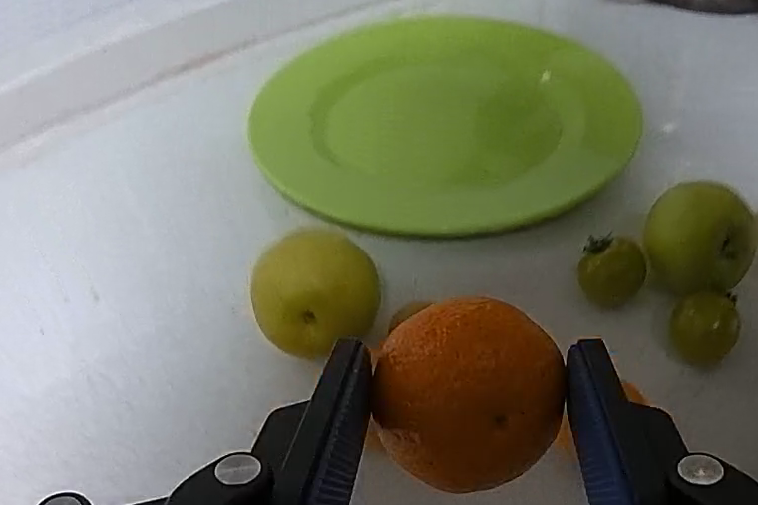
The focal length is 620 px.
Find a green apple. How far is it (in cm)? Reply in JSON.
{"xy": [316, 284], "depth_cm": 21.0}
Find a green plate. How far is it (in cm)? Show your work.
Pixel: (416, 127)
Endpoints: (248, 126), (641, 126)
Size in pixels = 641 − 248 = 393 px
True size ≈ 21.5 cm
Depth = focal length × true size / size in pixels = 620 × 21.5 / 393 = 33.9 cm
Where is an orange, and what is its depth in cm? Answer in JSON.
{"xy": [466, 401], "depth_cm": 10.4}
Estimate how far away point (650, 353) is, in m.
0.232
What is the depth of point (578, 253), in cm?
27.6
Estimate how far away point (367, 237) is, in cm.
28.3
